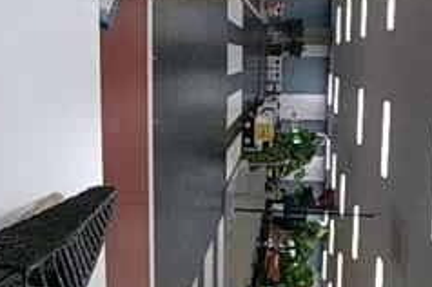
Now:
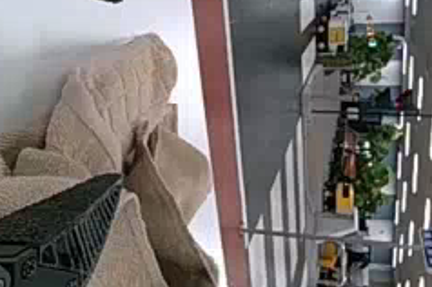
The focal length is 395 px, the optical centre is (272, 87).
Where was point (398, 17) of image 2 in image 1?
[321, 114]
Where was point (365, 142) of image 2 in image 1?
[290, 240]
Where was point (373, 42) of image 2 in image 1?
[297, 139]
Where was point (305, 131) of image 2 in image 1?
[228, 231]
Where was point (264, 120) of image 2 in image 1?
[182, 221]
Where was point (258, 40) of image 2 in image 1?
[182, 138]
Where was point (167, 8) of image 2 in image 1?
[76, 160]
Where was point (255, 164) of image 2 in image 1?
[169, 271]
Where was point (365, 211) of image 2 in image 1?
out of view
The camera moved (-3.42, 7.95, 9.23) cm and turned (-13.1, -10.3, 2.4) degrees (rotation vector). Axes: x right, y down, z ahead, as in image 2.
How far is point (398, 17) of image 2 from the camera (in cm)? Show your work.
Same point in image 1: (321, 114)
Lens distortion: small
Corrected for the turn = (321, 114) rotated by (13.1, 10.3, -2.4) degrees = (396, 18)
Disparity in x = 396 − 398 = -2 px, too small to triangulate
Depth ≈ 1390.1 cm
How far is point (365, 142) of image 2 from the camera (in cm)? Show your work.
Same point in image 1: (290, 240)
Lens distortion: small
Corrected for the turn = (290, 240) rotated by (13.1, 10.3, -2.4) degrees = (364, 143)
Disparity in x = 364 − 365 = -1 px, too small to triangulate
Depth ≈ 1311.3 cm
